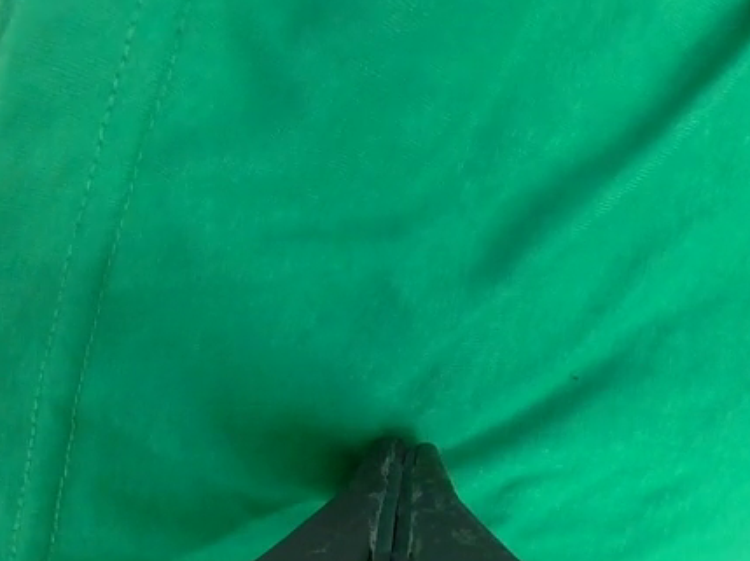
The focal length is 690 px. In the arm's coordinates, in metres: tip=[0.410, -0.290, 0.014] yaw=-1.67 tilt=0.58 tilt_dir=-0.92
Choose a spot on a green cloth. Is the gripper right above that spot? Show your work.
Green cloth: at (618, 224)
Spot straight below the gripper: (408, 447)
Offset right in the image ~ 0.046 m
Offset up in the image ~ 0.045 m
Image right, in the arm's axes = (cos(yaw), sin(yaw)) = (cos(-1.67), sin(-1.67)) = (-0.099, -0.995)
Image up, in the arm's axes = (-sin(yaw), cos(yaw)) = (0.995, -0.099)
Move = offset right * image right + offset up * image up = 0.046 * (-0.099, -0.995) + 0.045 * (0.995, -0.099) = (0.040, -0.050) m
Target = tip + move = (0.410, -0.290) + (0.040, -0.050) = (0.450, -0.340) m
Distance to move = sqrt(0.040**2 + (-0.050)**2) = 0.064 m
Lined up (within 0.02 m)? 0.064 >= 0.02, so no
